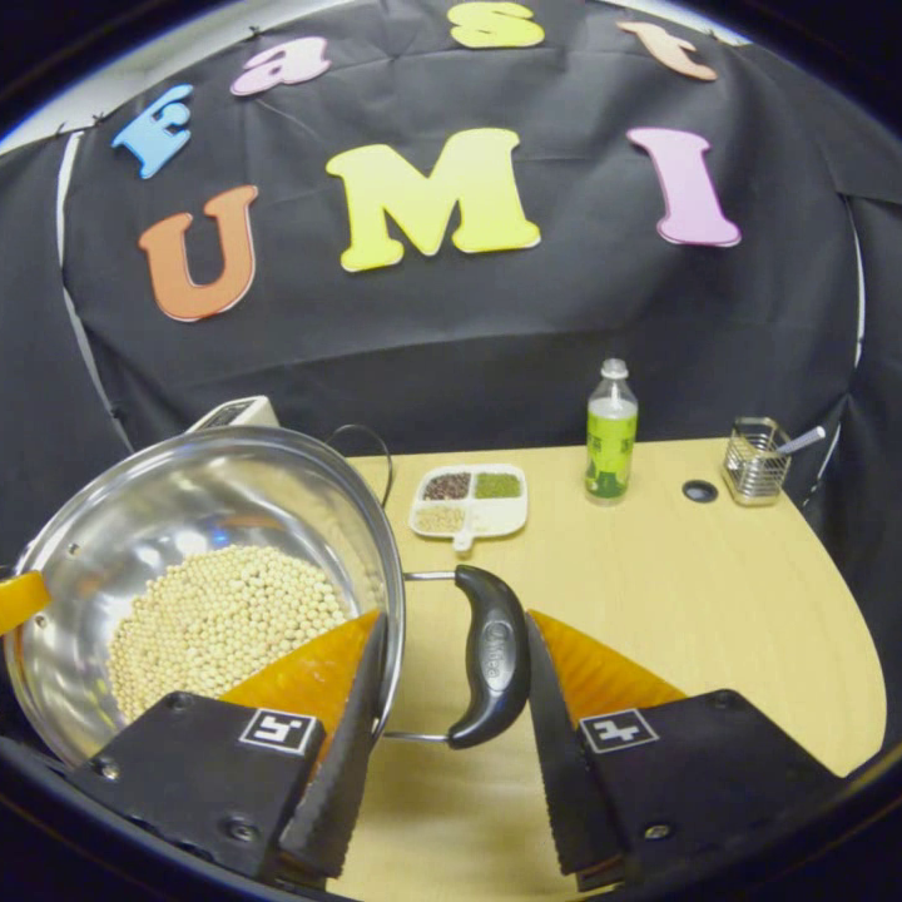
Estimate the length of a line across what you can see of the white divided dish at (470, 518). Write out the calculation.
Real size ≈ 16.1 cm
Edge pixels: (411, 508), (526, 508)
Apparent size = 526 − 411 = 115 px
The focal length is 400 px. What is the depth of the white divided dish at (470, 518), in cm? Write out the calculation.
Depth = focal length × real size / apparent size = 400 × 16.1 / 115 = 56.0 cm
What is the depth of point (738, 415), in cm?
69.0
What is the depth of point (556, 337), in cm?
67.7
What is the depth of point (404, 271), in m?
0.65
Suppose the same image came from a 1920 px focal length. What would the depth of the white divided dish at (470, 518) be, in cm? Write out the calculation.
Depth = focal length × real size / apparent size = 1920 × 16.1 / 115 = 268.8 cm
